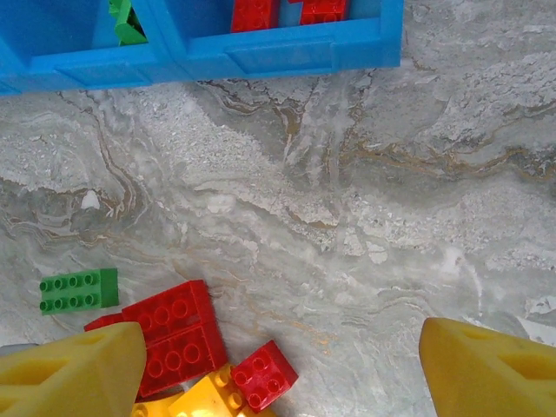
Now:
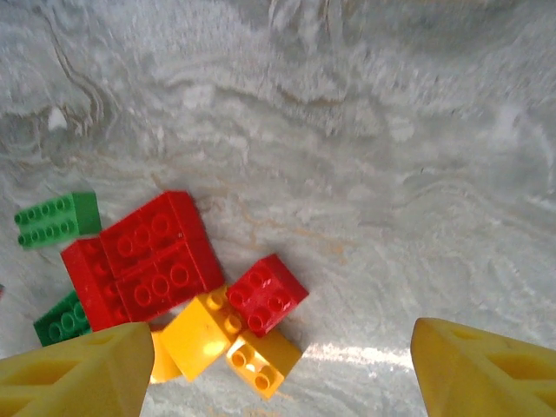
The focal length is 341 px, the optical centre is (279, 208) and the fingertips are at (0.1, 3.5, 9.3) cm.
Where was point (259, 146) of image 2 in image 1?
[267, 251]
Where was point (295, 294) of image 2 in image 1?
[289, 378]
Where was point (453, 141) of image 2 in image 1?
[415, 268]
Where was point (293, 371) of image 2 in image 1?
out of view
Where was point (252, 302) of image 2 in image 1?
[252, 383]
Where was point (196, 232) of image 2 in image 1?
[208, 316]
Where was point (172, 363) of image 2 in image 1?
out of view
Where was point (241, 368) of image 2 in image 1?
out of view
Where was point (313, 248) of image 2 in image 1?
[304, 338]
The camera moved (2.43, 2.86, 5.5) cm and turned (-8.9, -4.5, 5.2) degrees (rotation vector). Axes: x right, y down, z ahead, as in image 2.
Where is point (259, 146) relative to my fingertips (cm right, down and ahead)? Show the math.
Same point in image 1: (267, 251)
Lens distortion: small
Corrected for the turn = (267, 251) rotated by (8.9, 4.5, -5.2) degrees = (295, 198)
Disparity in y = 198 - 146 = 52 px
Pixels from centre = 198 - 208 = -10 px
Depth = (focal length · move down - pixels from centre · move ahead) / disparity = (341 · 2.86 - (-10) · 5.5) / 52 = (975.26 - (-55)) / 52 = 1030.26 / 52 = 19.8 cm
Right of the camera = (x - centre x) · depth / focal length = (259 - 279) · 19.8 / 341 = -1.2 cm
Down from the camera = (y - centre y) · depth / focal length = (146 - 208) · 19.8 / 341 = -3.6 cm
Offset = (right, down, depth) - fingertips = (-1.2, -3.6, 19.8) - (0.1, 3.5, 9.3) = (-1.3, -7.1, 10.5) cm
Between the fingers? no
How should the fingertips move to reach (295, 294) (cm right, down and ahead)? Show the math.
Same point in image 1: (289, 378)
Lens distortion: small
Corrected for the turn = (289, 378) rotated by (8.9, 4.5, -5.2) degrees = (327, 314)
Disparity in x = 327 - 295 = 32 px
Pixels from centre = 327 - 279 = 48 px
Depth = (focal length · move right - pixels from centre · move ahead) / disparity = (341 · 2.43 - 48 · 5.5) / 32 = (828.63 - 264) / 32 = 564.63 / 32 = 17.6 cm
Right of the camera = (x - centre x) · depth / focal length = (295 - 279) · 17.6 / 341 = 0.8 cm
Down from the camera = (y - centre y) · depth / focal length = (294 - 208) · 17.6 / 341 = 4.4 cm
Offset = (right, down, depth) - fingertips = (0.8, 4.4, 17.6) - (0.1, 3.5, 9.3) = (0.7, 0.9, 8.3) cm
Between the fingers? no
